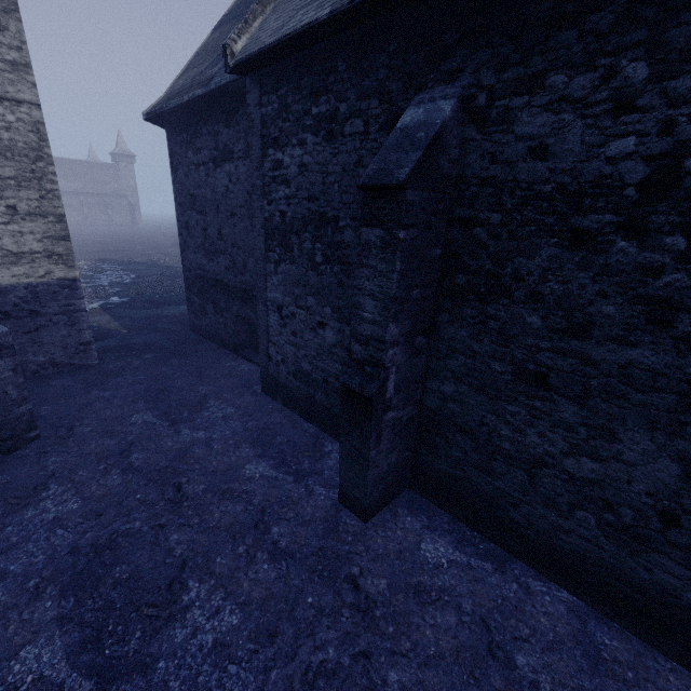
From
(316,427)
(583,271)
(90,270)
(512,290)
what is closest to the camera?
(583,271)

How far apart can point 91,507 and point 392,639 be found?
4.80 metres

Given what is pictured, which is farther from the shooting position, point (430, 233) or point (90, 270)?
point (90, 270)

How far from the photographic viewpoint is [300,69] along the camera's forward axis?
5.70 m

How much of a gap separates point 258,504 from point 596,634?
184 inches

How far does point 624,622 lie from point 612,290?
3.89 m

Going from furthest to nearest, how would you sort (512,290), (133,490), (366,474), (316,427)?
(316,427) → (133,490) → (366,474) → (512,290)

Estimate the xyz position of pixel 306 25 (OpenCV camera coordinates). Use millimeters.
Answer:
(-557, -4528, 4887)

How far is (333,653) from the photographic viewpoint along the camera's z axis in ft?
12.2

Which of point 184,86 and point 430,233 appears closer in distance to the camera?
point 430,233

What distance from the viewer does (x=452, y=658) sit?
3734 millimetres

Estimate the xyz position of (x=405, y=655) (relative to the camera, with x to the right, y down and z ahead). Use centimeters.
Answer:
(65, 336, 374)

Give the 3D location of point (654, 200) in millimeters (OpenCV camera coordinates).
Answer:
(2768, -1300, 3092)

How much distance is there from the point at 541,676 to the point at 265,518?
380 cm

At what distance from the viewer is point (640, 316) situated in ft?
11.0

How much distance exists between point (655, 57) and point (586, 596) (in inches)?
225

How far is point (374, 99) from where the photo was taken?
15.9 feet

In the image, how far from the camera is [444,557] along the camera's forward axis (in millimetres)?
4844

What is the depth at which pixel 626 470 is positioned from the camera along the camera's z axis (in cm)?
370

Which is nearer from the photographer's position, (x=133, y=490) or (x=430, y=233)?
(x=430, y=233)

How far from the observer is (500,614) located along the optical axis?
164 inches

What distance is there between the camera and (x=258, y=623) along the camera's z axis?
3.97 m

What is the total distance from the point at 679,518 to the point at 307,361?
5.88 m
